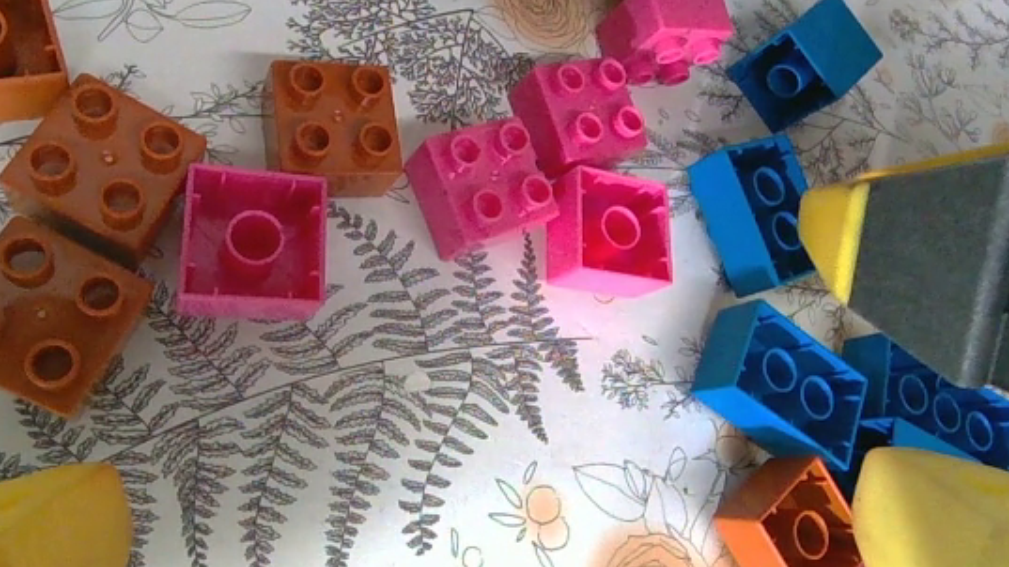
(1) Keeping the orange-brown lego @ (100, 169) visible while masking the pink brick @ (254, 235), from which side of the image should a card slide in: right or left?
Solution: right
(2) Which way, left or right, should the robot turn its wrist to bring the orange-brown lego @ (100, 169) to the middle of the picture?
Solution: left
